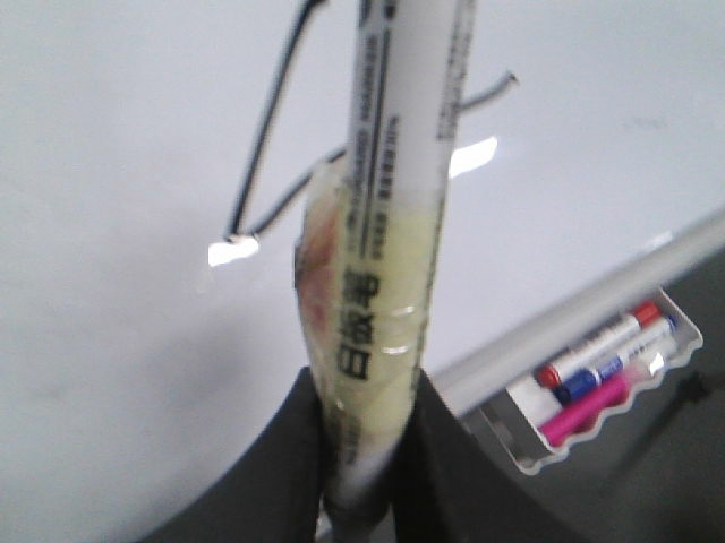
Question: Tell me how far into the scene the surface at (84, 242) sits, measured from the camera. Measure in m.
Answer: I'd estimate 0.155 meters.

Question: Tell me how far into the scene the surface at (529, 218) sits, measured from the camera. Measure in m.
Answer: I'd estimate 0.247 meters.

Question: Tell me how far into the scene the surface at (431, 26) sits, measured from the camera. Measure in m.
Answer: I'd estimate 0.076 meters.

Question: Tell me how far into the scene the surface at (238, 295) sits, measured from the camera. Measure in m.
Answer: I'd estimate 0.179 meters.

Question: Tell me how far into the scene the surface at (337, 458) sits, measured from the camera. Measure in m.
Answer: I'd estimate 0.103 meters.

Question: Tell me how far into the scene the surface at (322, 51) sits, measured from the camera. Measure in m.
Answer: I'd estimate 0.191 meters.

